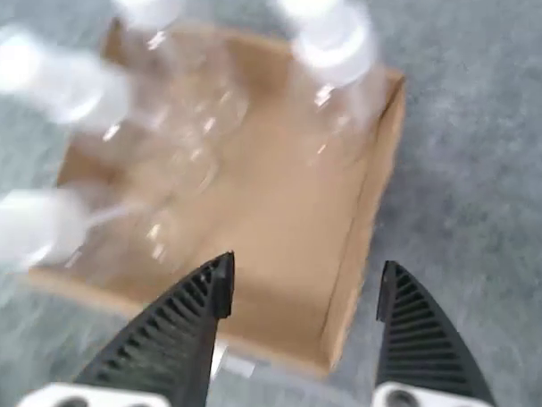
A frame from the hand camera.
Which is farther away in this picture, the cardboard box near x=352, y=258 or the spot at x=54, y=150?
The spot at x=54, y=150
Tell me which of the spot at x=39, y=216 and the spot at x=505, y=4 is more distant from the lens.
The spot at x=505, y=4
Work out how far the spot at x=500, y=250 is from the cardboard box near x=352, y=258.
3.7in
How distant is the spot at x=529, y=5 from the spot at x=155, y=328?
11.9in
